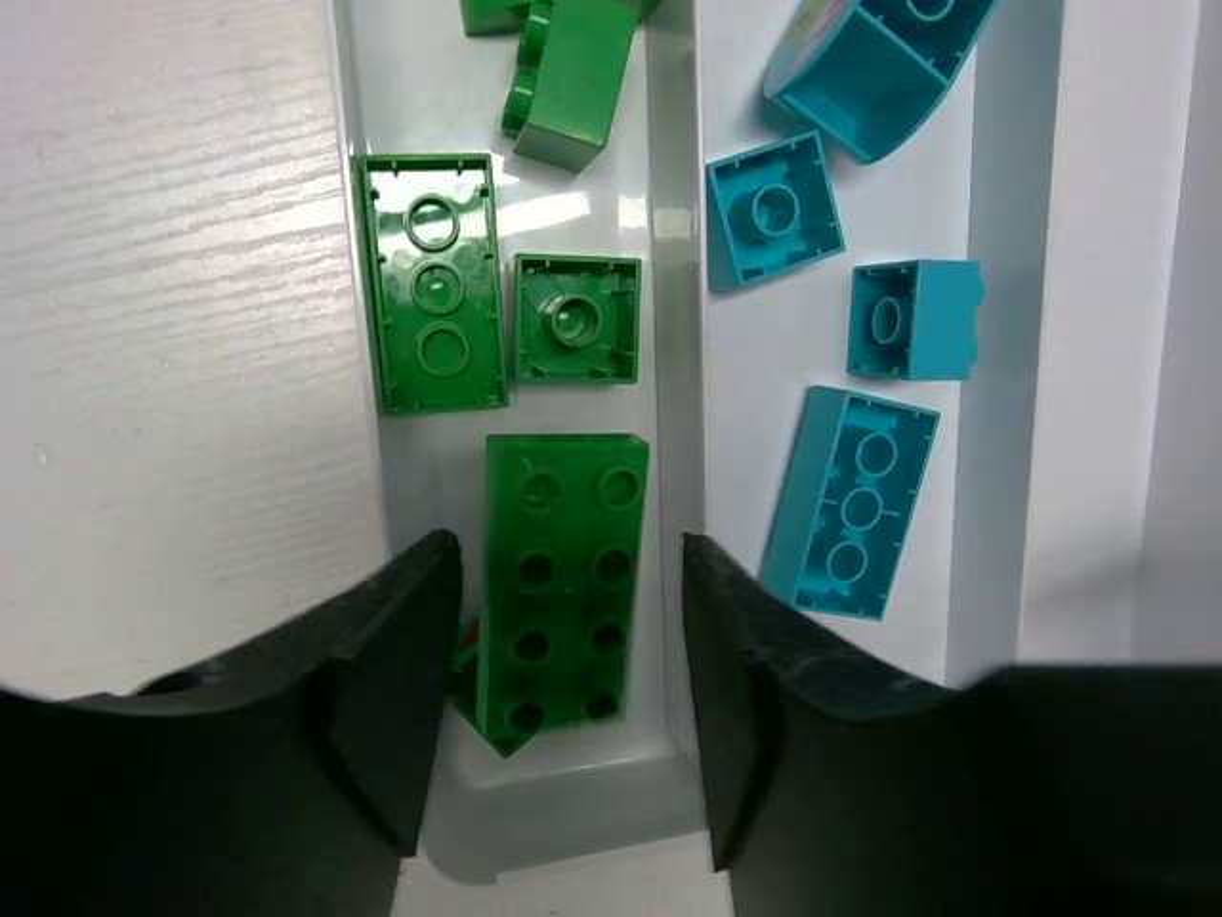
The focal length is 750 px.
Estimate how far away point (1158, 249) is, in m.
0.246
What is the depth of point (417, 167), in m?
0.185
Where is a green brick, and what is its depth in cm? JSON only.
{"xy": [426, 209], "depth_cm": 18.8}
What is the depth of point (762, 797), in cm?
7.8
